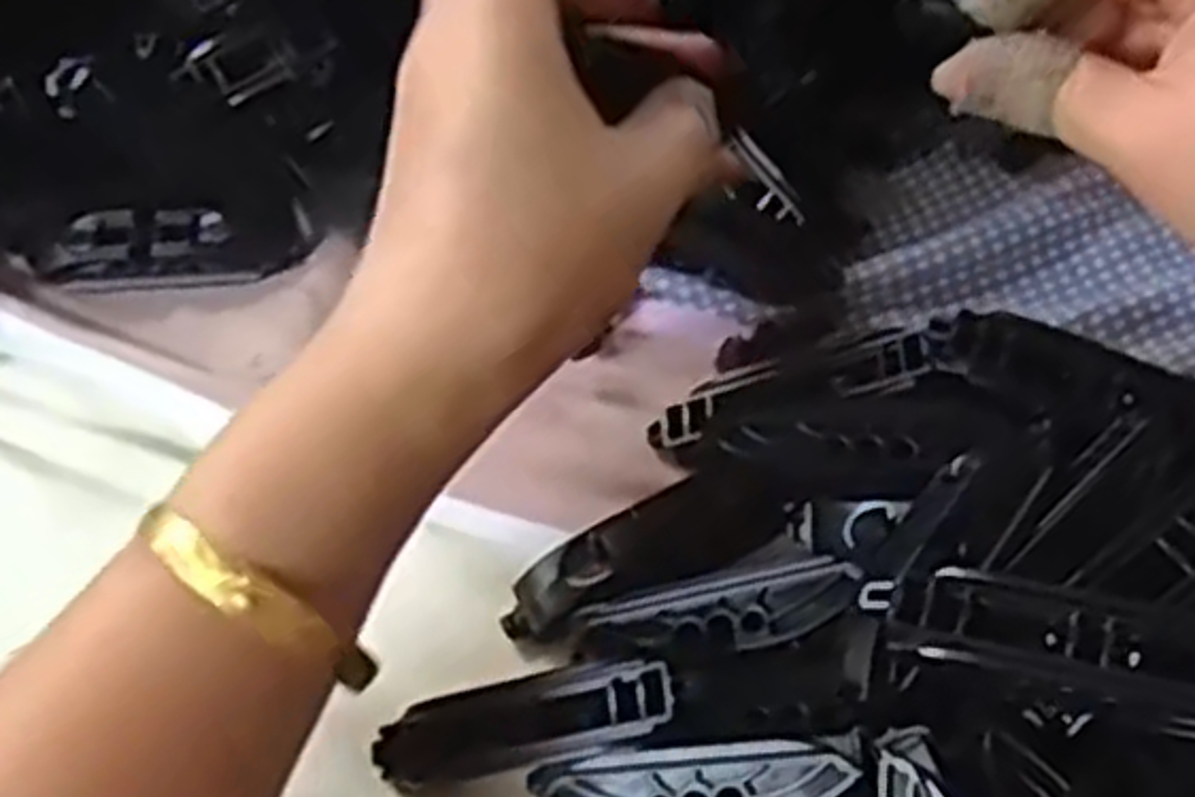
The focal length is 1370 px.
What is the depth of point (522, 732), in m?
0.299
